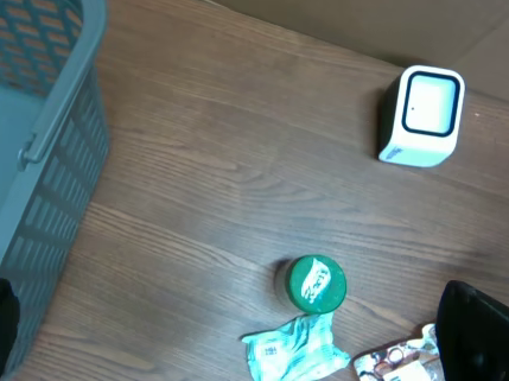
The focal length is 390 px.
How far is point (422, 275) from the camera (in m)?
0.526
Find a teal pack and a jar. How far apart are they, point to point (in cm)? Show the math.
Teal pack: at (294, 353), depth ~ 46.7 cm
Jar: at (310, 279), depth ~ 43.4 cm
Difference across the image ~ 10.0 cm
Depth difference = 46.7 - 43.4 = 3.3 cm
Total distance = sqrt(difference across the image**2 + depth difference**2) = sqrt(10.0**2 + 3.3**2) = 10.5 cm
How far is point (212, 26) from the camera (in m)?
0.632
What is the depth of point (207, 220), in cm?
53.5
